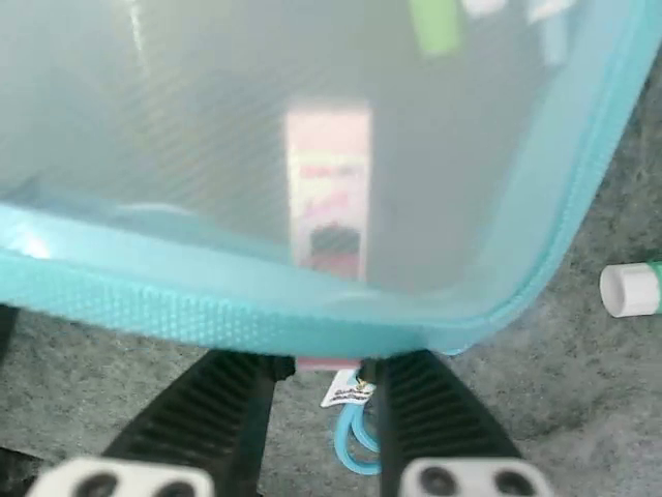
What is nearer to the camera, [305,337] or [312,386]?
[305,337]

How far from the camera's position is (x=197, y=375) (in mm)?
98

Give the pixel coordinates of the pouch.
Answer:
(310, 135)

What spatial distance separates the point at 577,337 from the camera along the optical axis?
202 millimetres

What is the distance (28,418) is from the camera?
0.789ft

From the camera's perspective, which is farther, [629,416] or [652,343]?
[629,416]

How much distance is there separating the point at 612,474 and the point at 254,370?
0.783ft

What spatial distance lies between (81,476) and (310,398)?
0.524 feet

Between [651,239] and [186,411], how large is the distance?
0.578ft

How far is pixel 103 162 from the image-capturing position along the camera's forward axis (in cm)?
15.3

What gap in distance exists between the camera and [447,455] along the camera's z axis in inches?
3.27

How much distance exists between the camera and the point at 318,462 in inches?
9.86

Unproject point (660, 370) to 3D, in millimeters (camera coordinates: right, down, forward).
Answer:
(149, 57, 209)

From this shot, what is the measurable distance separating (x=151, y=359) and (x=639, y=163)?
21.2cm

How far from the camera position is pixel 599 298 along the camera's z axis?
0.192 meters

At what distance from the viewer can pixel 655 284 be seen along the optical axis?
6.78 inches

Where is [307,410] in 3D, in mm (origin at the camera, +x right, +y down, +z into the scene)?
(-9, 82, 230)

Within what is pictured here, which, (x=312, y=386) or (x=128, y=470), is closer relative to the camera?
(x=128, y=470)
